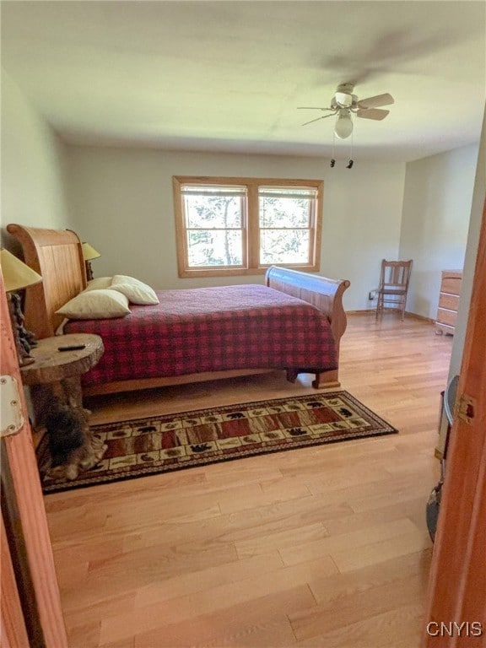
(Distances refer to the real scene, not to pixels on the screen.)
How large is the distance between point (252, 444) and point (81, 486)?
0.97 meters

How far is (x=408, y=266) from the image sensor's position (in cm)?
534

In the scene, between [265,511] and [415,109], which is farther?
[415,109]

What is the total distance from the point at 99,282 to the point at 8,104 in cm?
153

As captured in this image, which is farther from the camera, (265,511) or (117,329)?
(117,329)

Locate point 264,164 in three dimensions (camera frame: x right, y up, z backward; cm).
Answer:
(31, 227, -489)

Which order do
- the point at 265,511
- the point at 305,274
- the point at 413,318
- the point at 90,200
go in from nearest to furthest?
the point at 265,511 < the point at 305,274 < the point at 90,200 < the point at 413,318

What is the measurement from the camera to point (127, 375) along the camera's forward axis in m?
2.51

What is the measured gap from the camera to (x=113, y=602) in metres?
1.21

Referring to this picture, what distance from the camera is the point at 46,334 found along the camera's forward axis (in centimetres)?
227

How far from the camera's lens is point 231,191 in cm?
487

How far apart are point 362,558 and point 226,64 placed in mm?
2865

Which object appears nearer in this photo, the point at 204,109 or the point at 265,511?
the point at 265,511

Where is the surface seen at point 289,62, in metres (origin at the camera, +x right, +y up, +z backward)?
(0.31, 1.72, -2.25)

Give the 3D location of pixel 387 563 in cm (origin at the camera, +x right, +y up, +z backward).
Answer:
(57, -94, -134)

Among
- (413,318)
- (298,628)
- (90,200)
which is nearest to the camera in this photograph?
(298,628)

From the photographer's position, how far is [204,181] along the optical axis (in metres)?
4.70

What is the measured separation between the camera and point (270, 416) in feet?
8.07

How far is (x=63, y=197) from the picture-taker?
3.91m

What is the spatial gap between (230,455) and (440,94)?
3.22 metres

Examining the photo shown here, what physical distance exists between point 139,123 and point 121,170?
3.72 feet

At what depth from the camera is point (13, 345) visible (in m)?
0.59

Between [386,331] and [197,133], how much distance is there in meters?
3.45
